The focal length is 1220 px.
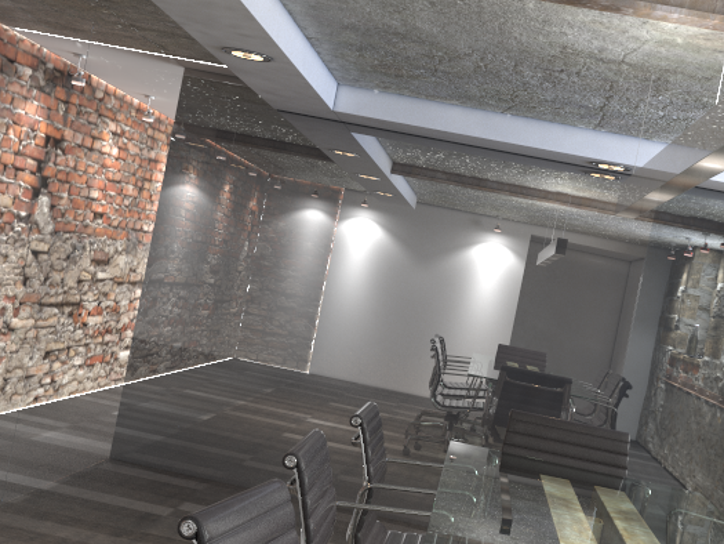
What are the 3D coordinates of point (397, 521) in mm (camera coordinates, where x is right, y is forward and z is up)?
(189, 6424, -1312)

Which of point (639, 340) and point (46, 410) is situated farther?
point (639, 340)

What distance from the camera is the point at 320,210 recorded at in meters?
6.52

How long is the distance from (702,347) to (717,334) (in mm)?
100

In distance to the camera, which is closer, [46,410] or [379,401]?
[46,410]

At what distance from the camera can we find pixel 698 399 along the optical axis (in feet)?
20.6

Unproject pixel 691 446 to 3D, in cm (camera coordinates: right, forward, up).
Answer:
(169, 627, -90)

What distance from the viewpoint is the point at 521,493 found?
3.55 meters

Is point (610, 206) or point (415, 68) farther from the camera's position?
point (610, 206)

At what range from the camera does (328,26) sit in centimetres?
471

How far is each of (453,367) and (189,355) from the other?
4.65ft

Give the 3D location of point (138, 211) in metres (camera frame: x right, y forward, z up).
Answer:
(-1.15, 6.28, 0.31)

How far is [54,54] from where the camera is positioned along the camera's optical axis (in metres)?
4.79

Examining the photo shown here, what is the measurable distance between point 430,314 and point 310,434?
3488 millimetres

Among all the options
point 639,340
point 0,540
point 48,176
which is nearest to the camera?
point 0,540

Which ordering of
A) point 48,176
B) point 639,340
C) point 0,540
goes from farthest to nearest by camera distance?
point 639,340 → point 48,176 → point 0,540

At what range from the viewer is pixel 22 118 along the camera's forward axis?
460cm

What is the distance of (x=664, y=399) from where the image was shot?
248 inches

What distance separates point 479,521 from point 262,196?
3.80 m

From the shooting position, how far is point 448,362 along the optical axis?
21.1 feet

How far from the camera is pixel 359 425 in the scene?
11.8ft

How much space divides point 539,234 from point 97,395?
2425mm

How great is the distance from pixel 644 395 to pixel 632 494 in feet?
7.89
